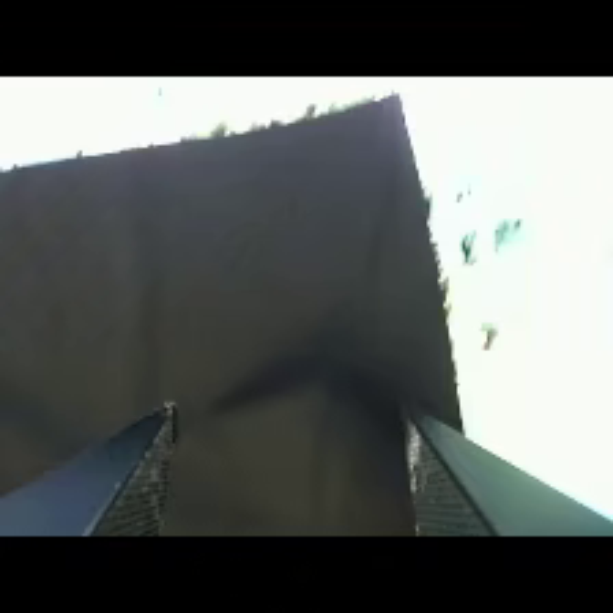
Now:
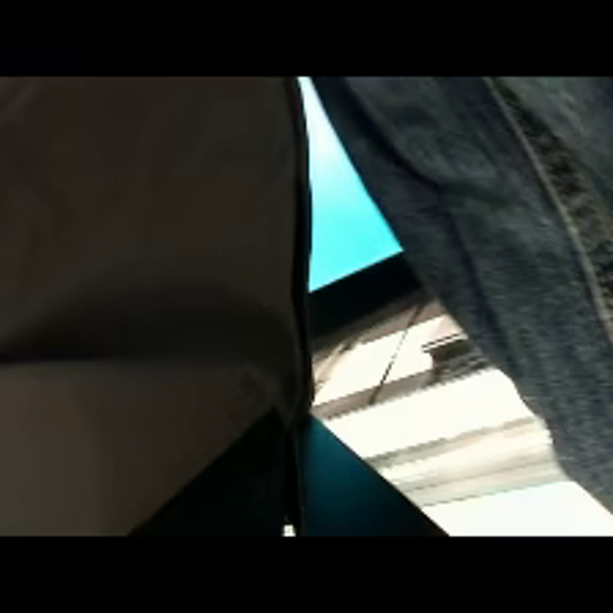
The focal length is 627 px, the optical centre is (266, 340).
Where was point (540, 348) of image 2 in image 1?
out of view
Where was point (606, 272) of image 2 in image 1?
out of view
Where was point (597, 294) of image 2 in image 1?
out of view
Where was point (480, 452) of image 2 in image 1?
out of view
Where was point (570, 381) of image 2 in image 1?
out of view
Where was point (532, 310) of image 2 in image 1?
out of view
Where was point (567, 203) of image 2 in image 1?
out of view
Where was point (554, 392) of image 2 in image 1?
out of view
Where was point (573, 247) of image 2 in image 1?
out of view
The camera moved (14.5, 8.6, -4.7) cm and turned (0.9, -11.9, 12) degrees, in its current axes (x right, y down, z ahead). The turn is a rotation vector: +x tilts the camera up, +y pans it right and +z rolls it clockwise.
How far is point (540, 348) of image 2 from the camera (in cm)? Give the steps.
Match in image 1: out of view, so can't triangulate
Depth by eye ≈ 17.5 cm
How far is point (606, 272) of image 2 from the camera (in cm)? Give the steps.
Match in image 1: out of view, so can't triangulate
Depth by eye ≈ 16.6 cm
